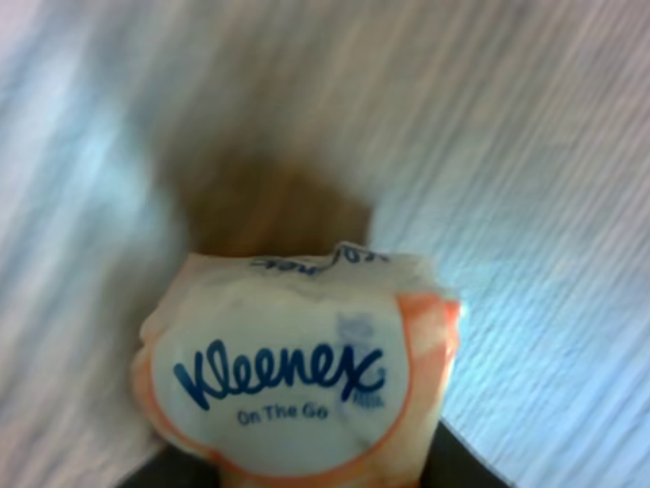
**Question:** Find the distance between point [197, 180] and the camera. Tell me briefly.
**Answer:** Relative to the camera, point [197, 180] sits at a depth of 8.7 centimeters.

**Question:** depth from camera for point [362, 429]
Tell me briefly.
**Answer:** Relative to the camera, point [362, 429] sits at a depth of 6.5 centimeters.

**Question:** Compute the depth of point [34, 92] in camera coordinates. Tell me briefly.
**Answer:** The distance between the lens and point [34, 92] is 7.9 centimeters.

